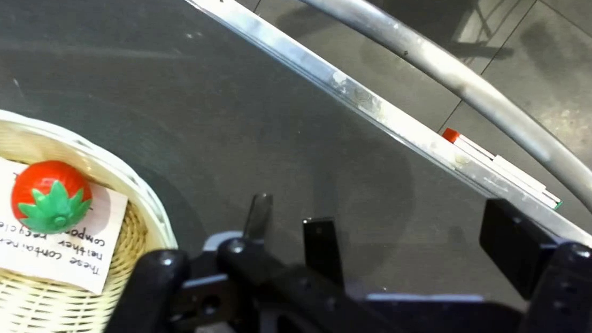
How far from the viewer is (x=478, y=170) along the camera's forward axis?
28.2cm

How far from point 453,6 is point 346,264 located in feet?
3.290

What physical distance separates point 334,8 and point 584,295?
0.289 m

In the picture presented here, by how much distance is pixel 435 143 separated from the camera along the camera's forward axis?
0.913 feet

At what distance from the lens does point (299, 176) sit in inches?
10.54

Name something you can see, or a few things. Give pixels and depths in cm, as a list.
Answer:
- weaved basket (34, 319): 27.3 cm

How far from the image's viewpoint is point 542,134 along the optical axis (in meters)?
0.333

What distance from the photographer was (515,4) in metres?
1.043

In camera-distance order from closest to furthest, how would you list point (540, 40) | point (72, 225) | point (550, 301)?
point (550, 301)
point (72, 225)
point (540, 40)

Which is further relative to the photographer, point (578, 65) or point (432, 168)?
point (578, 65)

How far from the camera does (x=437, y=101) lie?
3.604ft

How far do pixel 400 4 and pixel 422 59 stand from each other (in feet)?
2.752

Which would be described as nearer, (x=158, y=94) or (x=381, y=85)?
(x=158, y=94)

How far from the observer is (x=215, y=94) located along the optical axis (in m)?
0.259

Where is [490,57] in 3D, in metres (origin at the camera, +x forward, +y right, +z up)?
(1.075, 0.538, 0.303)

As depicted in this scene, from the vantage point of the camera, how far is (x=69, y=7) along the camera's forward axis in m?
0.253

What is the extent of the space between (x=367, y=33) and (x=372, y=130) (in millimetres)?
115

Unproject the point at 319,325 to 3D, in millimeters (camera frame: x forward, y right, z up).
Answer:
(78, 5, -32)
